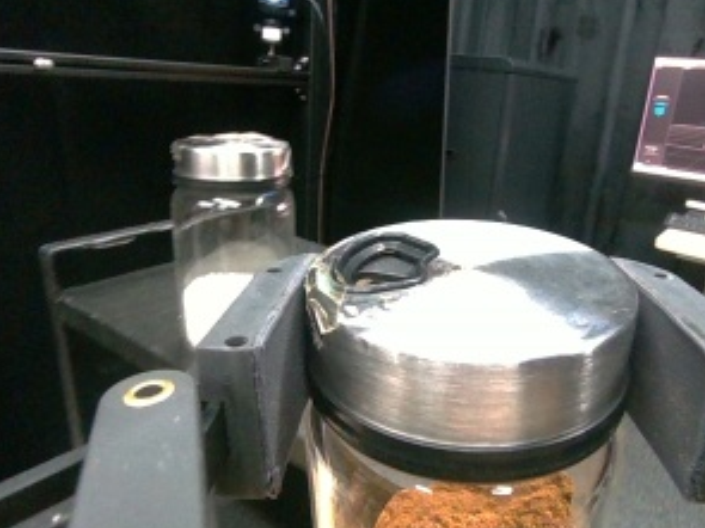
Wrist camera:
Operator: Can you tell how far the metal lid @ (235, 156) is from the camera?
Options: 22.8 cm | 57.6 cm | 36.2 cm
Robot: 22.8 cm
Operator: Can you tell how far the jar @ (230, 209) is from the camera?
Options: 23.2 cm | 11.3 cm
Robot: 23.2 cm
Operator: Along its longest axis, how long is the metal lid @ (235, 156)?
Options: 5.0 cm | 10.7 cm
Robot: 5.0 cm
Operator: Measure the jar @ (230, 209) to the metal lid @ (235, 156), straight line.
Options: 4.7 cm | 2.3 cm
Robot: 2.3 cm
